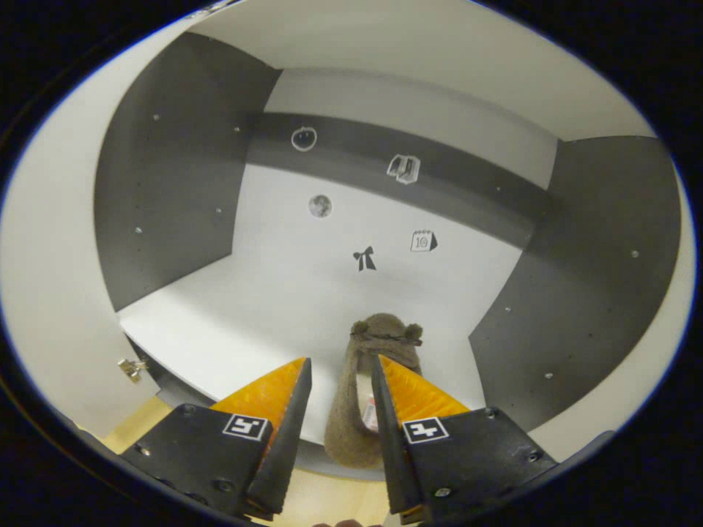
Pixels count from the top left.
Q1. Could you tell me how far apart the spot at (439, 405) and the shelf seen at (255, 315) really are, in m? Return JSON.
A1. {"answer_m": 0.274}

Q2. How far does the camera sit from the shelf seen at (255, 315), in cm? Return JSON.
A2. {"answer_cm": 29.6}

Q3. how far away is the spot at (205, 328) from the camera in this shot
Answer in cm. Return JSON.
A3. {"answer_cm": 23.9}

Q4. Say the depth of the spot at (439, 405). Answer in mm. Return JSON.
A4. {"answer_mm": 85}

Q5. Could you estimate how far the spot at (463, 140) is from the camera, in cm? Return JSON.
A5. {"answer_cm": 26.6}

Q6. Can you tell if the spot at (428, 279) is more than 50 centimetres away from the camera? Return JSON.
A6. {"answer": false}

